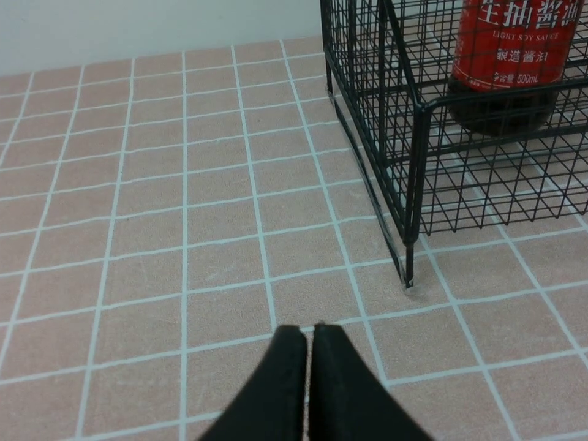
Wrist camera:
Q1. What's the depth to pixel <445, 367>?
A1. 270mm

Q2. Need depth of pixel <104, 261> from the camera.
A2. 341mm

Q3. Depth estimate for pixel <286, 180>, please.
A3. 389mm

Q4. What distance separates pixel <104, 261> from pixel <111, 48>?
A4. 280mm

Q5. So how far away from us is pixel <111, 48> in this picture?
A5. 537mm

Q6. Taking depth into account, what's the distance between pixel <547, 177> and pixel <330, 86>?
A6. 192mm

Q7. Need depth of pixel <100, 380> from the camera.
A7. 279mm

Q8. Need the closer of pixel <330, 86> and pixel <547, 177> to the camera.
A8. Pixel <547, 177>

